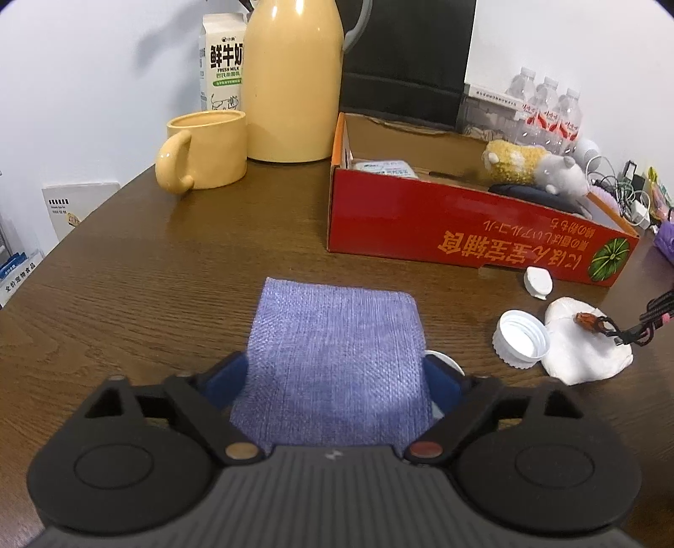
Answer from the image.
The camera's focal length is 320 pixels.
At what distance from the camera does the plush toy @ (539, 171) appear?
The plush toy @ (539, 171) sits about 29.2 cm away.
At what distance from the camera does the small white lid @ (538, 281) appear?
The small white lid @ (538, 281) sits about 22.8 cm away.
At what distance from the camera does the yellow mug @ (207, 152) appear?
The yellow mug @ (207, 152) sits about 29.9 cm away.
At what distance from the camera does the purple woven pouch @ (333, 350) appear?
The purple woven pouch @ (333, 350) sits about 16.3 cm away.
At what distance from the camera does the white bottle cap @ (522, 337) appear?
The white bottle cap @ (522, 337) sits about 17.7 cm away.
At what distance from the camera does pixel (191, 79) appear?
Pixel (191, 79) sits about 54.4 cm away.
